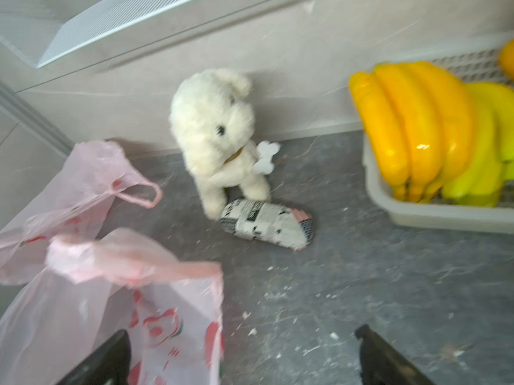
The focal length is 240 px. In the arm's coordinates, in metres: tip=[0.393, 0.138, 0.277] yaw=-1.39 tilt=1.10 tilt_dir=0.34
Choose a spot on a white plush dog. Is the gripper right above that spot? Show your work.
White plush dog: pixel (212, 116)
Going straight down, the gripper lands at: (314, 371)
Offset right in the image ~ -0.070 m
Offset up in the image ~ 0.241 m
Image right, in the arm's axes = (cos(yaw), sin(yaw)) = (cos(-1.39), sin(-1.39)) = (0.180, -0.984)
Image up, in the arm's axes = (-sin(yaw), cos(yaw)) = (0.984, 0.180)
Move = offset right * image right + offset up * image up = -0.070 * (0.180, -0.984) + 0.241 * (0.984, 0.180) = (0.225, 0.112) m
Target = tip + move = (0.393, 0.138) + (0.225, 0.112) = (0.618, 0.250) m
Distance to move = sqrt(0.225**2 + 0.112**2) = 0.251 m
Lined up (within 0.02 m)? 0.251 >= 0.02, so no
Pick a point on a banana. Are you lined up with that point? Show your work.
Banana: pixel (407, 95)
Going straight down, the gripper lands at: (314, 371)
Offset right in the image ~ 0.156 m
Offset up in the image ~ 0.240 m
Image right, in the arm's axes = (cos(yaw), sin(yaw)) = (cos(-1.39), sin(-1.39)) = (0.180, -0.984)
Image up, in the arm's axes = (-sin(yaw), cos(yaw)) = (0.984, 0.180)
Move = offset right * image right + offset up * image up = 0.156 * (0.180, -0.984) + 0.240 * (0.984, 0.180) = (0.264, -0.110) m
Target = tip + move = (0.393, 0.138) + (0.264, -0.110) = (0.657, 0.028) m
Distance to move = sqrt(0.264**2 + (-0.110)**2) = 0.286 m
Lined up (within 0.02 m)? 0.286 >= 0.02, so no
